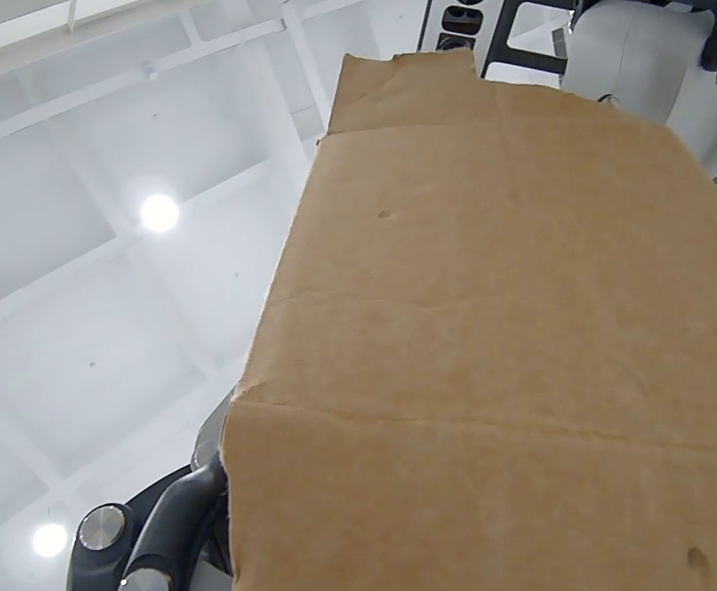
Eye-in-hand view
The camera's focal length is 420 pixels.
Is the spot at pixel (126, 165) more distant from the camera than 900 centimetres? nope
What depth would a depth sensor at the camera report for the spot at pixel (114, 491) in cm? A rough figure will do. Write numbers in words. three hundred ninety-five centimetres
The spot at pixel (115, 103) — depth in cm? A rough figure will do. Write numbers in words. three hundred forty-eight centimetres
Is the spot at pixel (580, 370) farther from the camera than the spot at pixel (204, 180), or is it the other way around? the spot at pixel (204, 180)
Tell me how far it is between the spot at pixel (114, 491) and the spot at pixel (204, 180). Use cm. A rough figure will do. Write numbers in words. three hundred thirty-three centimetres
